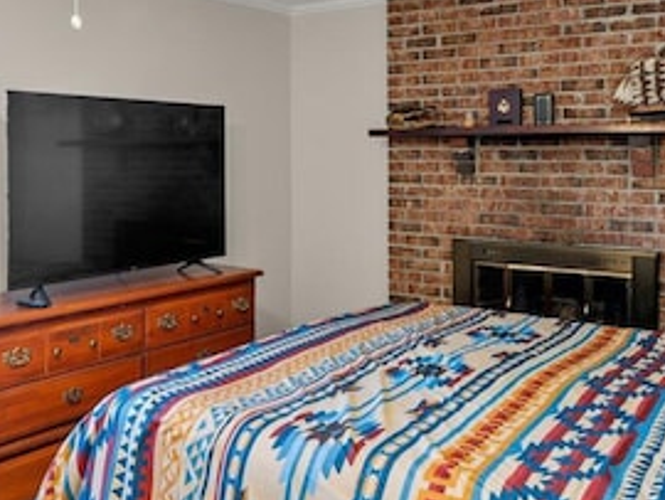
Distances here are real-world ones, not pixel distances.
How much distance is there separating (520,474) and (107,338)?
2076 mm

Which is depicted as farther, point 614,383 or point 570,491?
point 614,383

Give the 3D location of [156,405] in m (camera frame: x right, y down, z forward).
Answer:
(-0.48, 0.41, 2.23)

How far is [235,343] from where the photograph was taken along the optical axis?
13.9 feet

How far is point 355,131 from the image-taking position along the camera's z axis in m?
5.08

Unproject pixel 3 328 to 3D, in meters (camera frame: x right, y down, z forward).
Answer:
(-1.23, 0.29, 3.01)

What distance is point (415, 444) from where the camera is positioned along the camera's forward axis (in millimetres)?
2002

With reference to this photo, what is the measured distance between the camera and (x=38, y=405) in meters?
3.17

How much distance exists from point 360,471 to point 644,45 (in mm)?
3051

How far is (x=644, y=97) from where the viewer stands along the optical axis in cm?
410

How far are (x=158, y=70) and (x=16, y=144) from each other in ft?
4.01

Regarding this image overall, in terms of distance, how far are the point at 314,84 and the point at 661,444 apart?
11.7 feet

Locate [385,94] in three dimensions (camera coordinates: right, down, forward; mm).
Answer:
(305, -934, 4934)

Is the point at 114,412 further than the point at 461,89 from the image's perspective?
No

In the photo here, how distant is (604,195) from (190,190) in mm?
2079

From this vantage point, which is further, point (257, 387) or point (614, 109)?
point (614, 109)

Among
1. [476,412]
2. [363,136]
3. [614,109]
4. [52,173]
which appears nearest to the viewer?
[476,412]

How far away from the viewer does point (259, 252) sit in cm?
512

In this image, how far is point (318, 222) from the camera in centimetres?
529

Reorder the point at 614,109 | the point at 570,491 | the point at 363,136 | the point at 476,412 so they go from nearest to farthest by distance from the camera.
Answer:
the point at 570,491
the point at 476,412
the point at 614,109
the point at 363,136

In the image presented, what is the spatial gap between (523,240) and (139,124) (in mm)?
2102

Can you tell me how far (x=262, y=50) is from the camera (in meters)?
5.03

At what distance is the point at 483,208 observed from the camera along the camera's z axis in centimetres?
464
